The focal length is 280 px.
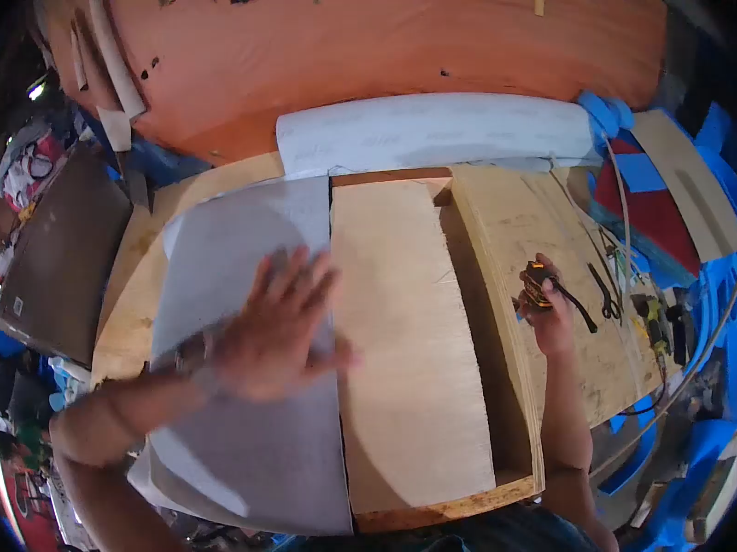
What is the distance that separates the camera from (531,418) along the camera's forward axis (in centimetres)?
20.4

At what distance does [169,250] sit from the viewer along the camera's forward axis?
31.7 cm

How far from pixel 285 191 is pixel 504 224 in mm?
725

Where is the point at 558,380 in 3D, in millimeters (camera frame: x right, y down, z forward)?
(273, 150, 318)

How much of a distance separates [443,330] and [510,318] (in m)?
0.071

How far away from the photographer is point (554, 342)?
319mm

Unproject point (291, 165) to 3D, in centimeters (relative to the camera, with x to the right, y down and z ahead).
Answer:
(-26.0, -37.6, 88.5)

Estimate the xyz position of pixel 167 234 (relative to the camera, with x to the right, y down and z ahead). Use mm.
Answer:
(-300, -62, 341)

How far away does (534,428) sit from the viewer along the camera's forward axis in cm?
20.0

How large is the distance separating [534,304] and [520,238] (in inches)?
19.87

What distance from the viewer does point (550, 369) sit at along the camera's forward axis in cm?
33.6

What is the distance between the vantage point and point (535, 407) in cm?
20.8

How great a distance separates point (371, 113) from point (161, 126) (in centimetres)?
89.1

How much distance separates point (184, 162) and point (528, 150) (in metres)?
1.448

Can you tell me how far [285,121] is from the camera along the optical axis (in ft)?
2.659

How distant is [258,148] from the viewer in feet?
3.343

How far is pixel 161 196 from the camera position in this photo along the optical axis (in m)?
1.047
